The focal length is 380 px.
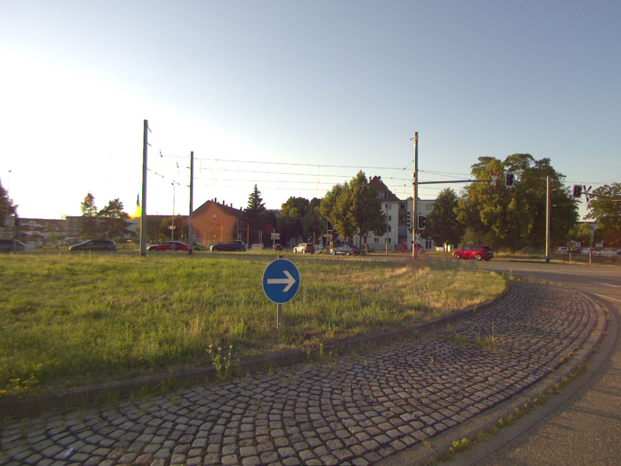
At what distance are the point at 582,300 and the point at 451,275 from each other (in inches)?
180

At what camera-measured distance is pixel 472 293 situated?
28.6ft

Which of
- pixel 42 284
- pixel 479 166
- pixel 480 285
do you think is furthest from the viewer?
pixel 479 166

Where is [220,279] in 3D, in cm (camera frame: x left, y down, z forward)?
(221, 111, 949)

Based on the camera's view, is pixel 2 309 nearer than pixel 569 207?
Yes

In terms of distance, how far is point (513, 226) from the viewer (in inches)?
2104

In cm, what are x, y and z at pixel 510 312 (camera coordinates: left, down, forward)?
(-386, 146, 720)

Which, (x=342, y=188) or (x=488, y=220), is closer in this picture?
(x=488, y=220)

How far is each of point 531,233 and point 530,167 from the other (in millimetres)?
12679

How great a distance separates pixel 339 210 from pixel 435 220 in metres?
15.7

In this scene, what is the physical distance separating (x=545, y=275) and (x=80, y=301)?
690 inches

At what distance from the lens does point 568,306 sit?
26.0 ft

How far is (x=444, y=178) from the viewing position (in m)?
26.6

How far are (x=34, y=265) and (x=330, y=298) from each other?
32.7ft

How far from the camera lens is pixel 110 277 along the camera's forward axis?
952 cm

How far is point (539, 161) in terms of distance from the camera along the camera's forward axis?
5009 cm

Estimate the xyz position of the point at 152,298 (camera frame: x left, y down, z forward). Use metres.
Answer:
(2.77, 1.11, 6.81)

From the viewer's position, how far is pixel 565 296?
953cm

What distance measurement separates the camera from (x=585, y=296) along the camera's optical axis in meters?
9.82

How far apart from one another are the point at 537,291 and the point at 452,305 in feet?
15.6

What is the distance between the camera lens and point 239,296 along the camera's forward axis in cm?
740

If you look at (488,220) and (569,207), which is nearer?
(488,220)

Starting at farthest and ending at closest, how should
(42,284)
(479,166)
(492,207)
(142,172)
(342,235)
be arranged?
(342,235) > (479,166) > (492,207) > (142,172) > (42,284)
